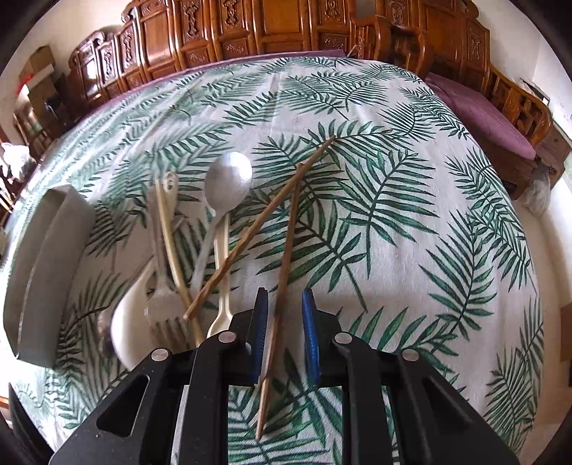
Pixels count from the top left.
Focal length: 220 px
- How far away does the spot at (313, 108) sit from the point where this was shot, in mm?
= 241
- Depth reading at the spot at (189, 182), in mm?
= 193
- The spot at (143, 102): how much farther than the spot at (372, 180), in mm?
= 181
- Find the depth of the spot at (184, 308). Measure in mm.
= 120
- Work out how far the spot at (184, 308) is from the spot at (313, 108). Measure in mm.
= 259
